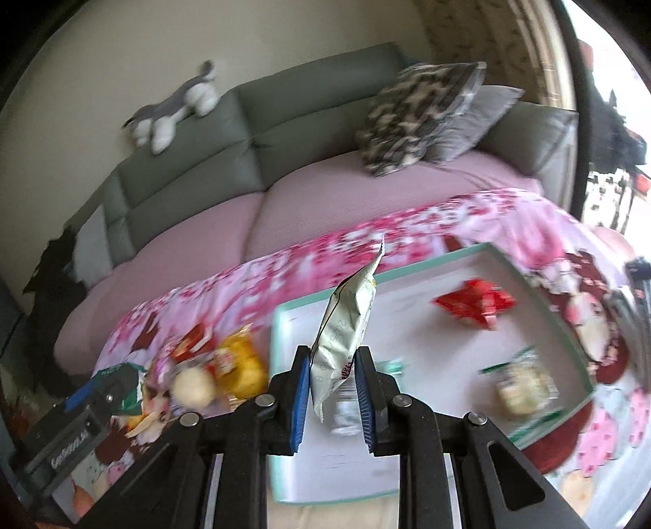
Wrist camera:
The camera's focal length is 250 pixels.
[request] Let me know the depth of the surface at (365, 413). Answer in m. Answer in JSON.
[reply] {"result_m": 0.081}
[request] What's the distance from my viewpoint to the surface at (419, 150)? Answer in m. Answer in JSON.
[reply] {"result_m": 0.515}
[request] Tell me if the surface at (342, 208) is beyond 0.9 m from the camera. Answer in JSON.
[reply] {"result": false}
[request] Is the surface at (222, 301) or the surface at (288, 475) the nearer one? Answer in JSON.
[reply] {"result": "surface at (288, 475)"}
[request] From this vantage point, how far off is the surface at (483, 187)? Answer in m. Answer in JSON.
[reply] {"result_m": 0.453}
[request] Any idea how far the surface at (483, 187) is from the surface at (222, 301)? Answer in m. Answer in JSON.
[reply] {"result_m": 0.584}
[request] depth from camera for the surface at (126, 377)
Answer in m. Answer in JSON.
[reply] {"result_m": 0.135}
